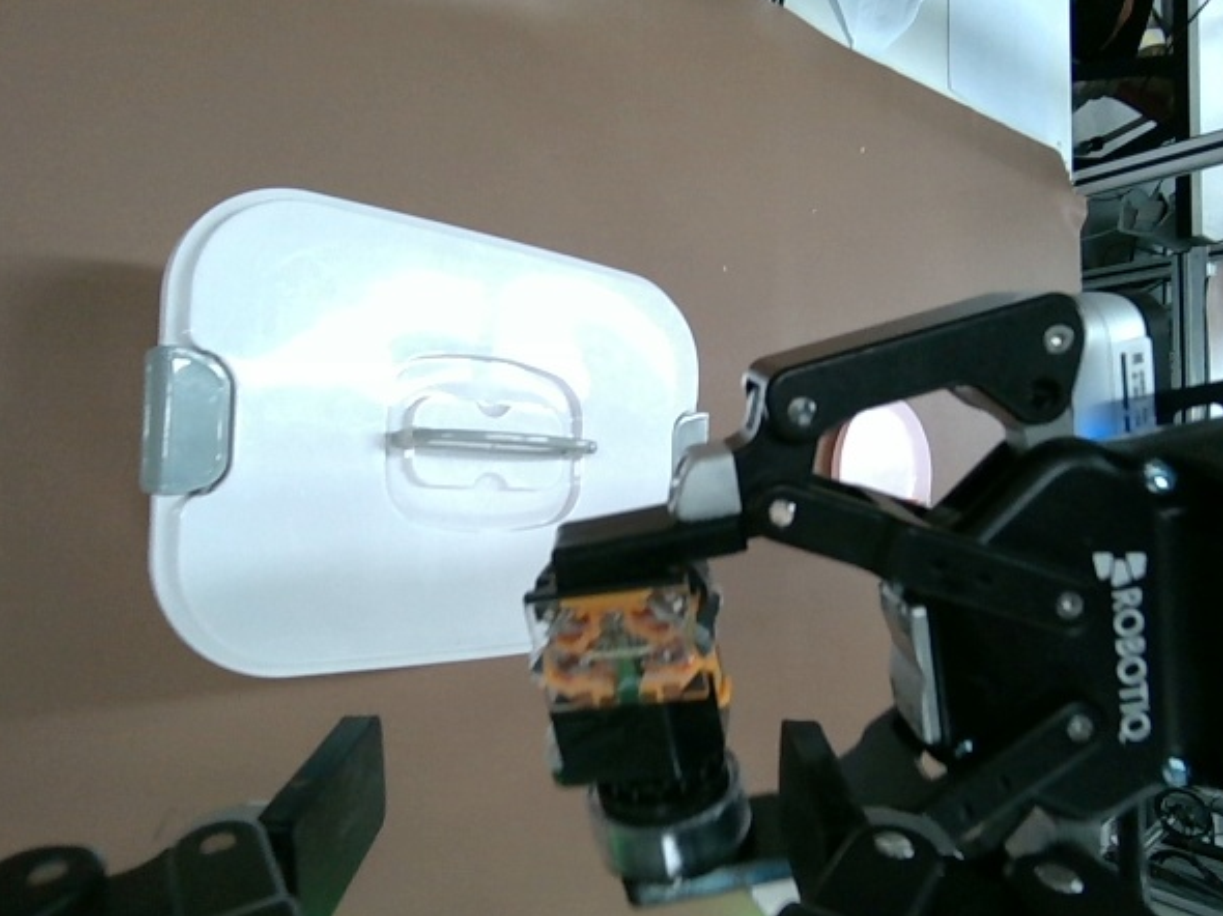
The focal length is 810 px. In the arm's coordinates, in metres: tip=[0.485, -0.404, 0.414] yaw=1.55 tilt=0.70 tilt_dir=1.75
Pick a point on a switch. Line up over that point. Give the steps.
Switch: at (624, 674)
Spot straight below the gripper: (580, 774)
Offset right in the picture: about 0.003 m
Offset up in the picture: about 0.022 m
Picture right, in the arm's axes = (cos(yaw), sin(yaw)) = (cos(1.55), sin(1.55)) = (0.021, 1.000)
Picture up, in the arm's axes = (-sin(yaw), cos(yaw)) = (-1.000, 0.021)
Move = offset right * picture right + offset up * picture up = 0.003 * (0.021, 1.000) + 0.022 * (-1.000, 0.021) = (-0.022, 0.003) m
New position = tip + move = (0.485, -0.404) + (-0.022, 0.003) = (0.463, -0.401) m
Distance to move = sqrt((-0.022)^2 + 0.003^2) = 0.022 m
Already lined up (within 0.02 m)? 0.022 >= 0.02, so no
